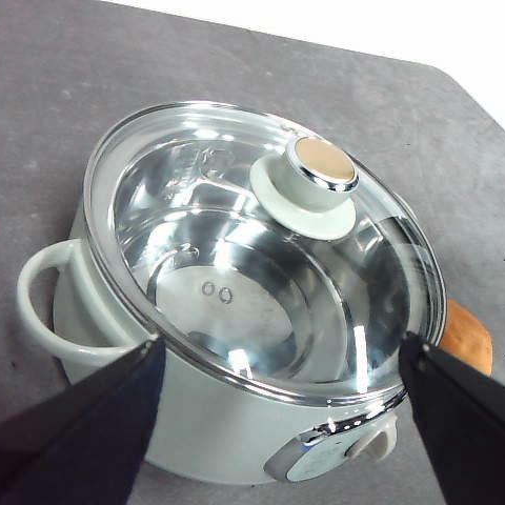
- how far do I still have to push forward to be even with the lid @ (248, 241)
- Estimated 0.261m.
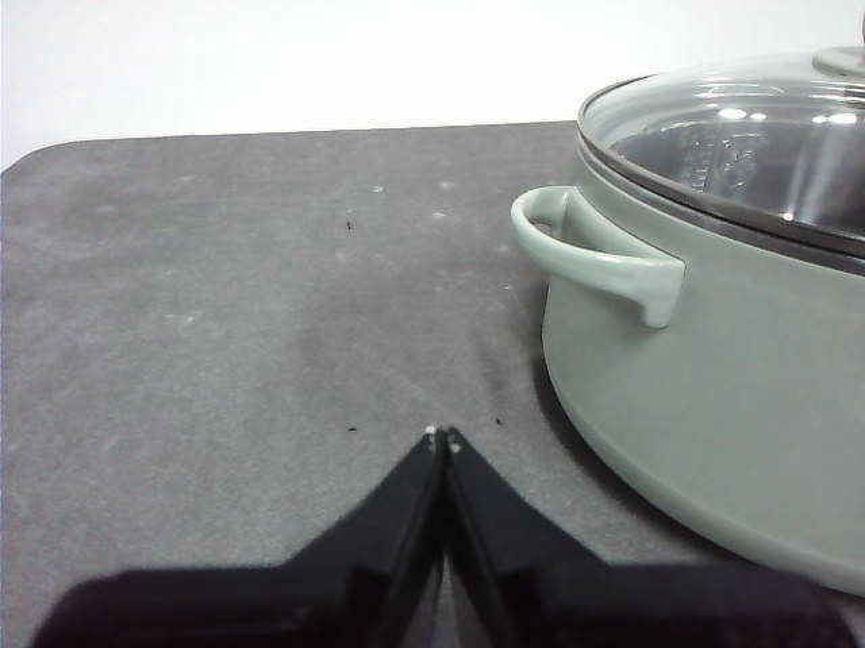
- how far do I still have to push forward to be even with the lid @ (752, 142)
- Estimated 0.219m.
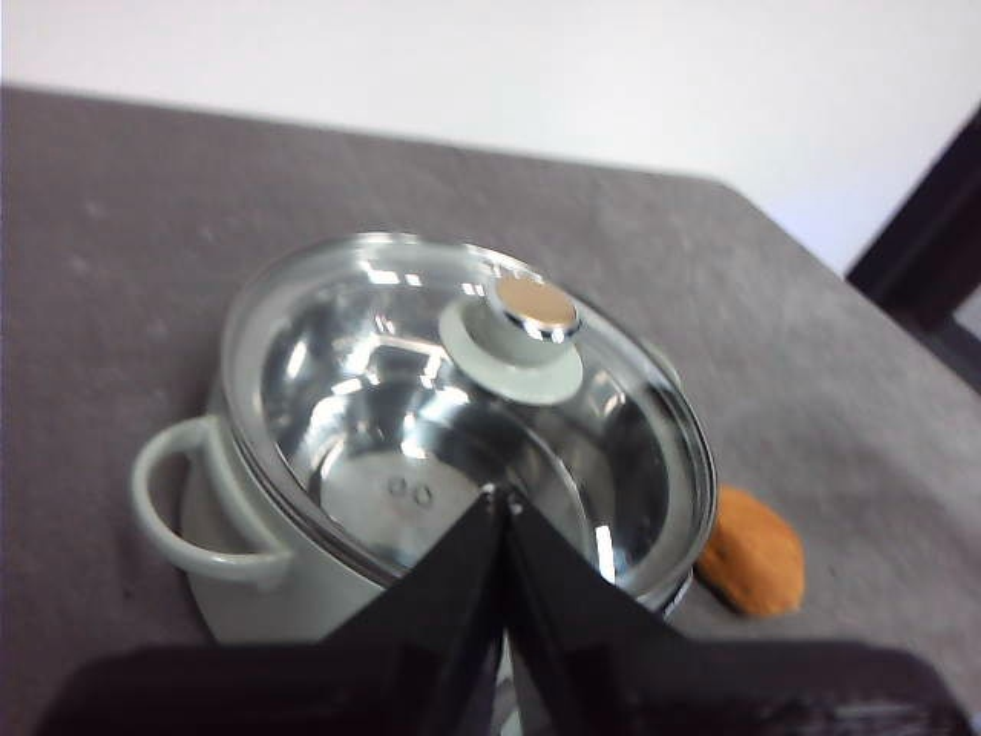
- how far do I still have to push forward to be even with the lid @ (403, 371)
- Estimated 0.261m.
